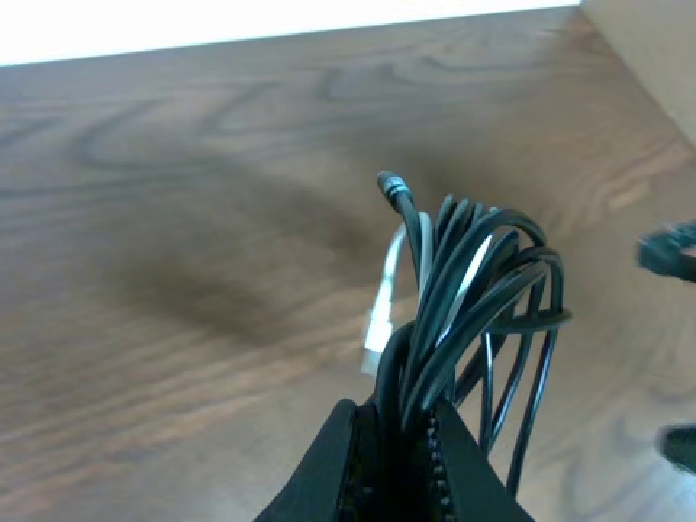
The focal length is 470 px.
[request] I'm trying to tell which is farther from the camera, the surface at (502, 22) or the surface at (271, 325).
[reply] surface at (502, 22)
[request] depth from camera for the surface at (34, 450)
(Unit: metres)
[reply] 0.310
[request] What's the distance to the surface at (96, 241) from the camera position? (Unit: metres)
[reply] 0.379
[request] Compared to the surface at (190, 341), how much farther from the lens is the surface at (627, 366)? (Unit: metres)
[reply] 0.101
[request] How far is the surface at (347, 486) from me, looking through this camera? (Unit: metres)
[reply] 0.069
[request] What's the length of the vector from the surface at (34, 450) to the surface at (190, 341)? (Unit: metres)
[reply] 0.110
